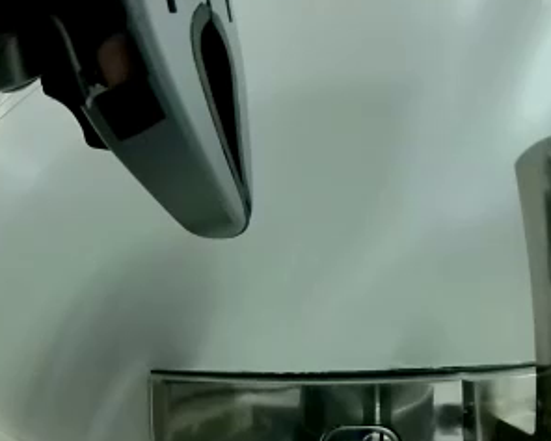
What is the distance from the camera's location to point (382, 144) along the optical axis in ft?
0.587

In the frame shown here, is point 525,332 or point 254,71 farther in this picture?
point 254,71

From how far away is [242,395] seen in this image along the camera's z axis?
132mm

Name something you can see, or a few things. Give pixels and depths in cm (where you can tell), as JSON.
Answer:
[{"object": "lock plate", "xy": [242, 417], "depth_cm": 12.6}, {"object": "white door", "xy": [410, 114], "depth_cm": 18.4}, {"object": "key", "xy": [371, 438]}]

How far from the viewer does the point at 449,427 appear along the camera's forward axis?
0.084 metres

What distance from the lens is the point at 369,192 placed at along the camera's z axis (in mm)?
166

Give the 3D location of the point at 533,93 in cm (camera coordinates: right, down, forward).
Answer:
(18.4, -11.8, 16.2)

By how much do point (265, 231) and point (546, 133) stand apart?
20.8 cm

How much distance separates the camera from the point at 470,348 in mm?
106

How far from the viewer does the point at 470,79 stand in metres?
0.184

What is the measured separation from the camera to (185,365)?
0.159 m

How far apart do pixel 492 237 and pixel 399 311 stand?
71 millimetres

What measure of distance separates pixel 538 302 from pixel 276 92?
22.8 cm

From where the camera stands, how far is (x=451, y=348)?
110 mm

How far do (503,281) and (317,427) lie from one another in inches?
4.99

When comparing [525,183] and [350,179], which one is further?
[350,179]

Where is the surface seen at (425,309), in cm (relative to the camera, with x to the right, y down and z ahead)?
(7.5, 4.4, 12.4)

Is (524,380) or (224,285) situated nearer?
(524,380)
